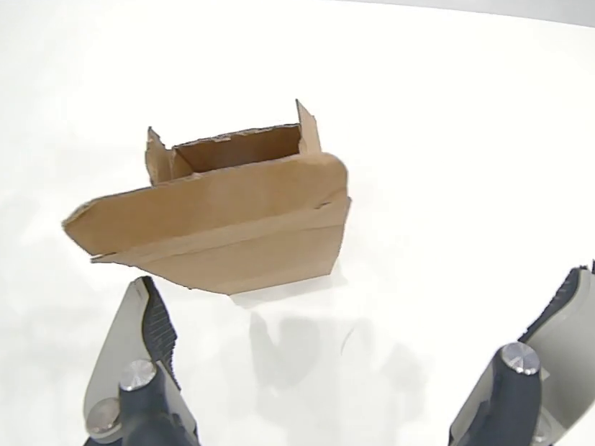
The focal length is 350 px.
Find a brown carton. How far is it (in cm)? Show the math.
Pixel: (232, 221)
Opposite edges: (67, 233), (346, 184)
Size in the image = √((346 - 67)² + (233 - 184)²) = 283 px
Physical size ≈ 7.8 cm
Depth = focal length · physical size / size in the image = 350 · 7.8 / 283 = 9.6 cm
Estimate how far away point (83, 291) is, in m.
0.25
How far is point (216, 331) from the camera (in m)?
0.26
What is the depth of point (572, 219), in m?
0.28
